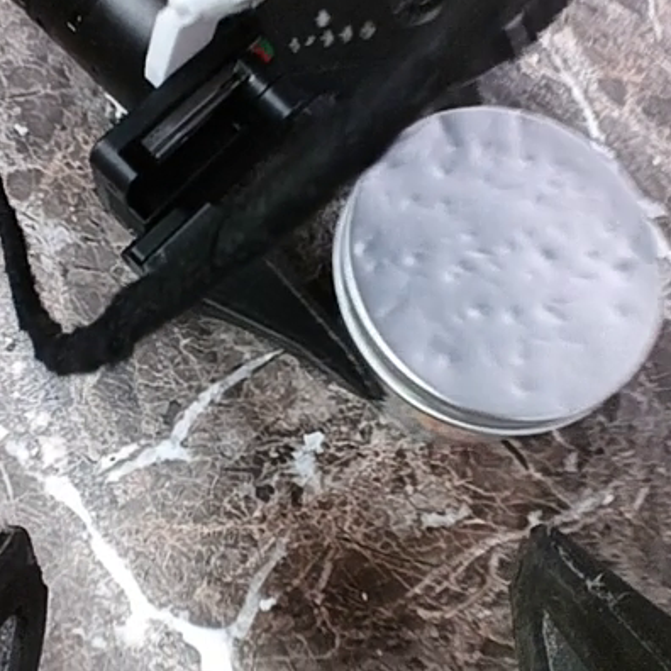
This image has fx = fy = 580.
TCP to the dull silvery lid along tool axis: 5.3 centimeters
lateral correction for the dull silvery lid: Right by 5.1 centimeters
